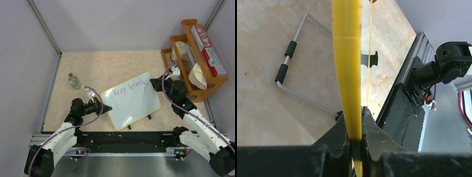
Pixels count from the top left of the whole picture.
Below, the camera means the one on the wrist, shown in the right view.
- Is the yellow strip at (347, 60) at a distance of less than 5cm from the tips of the gripper fingers?
- no
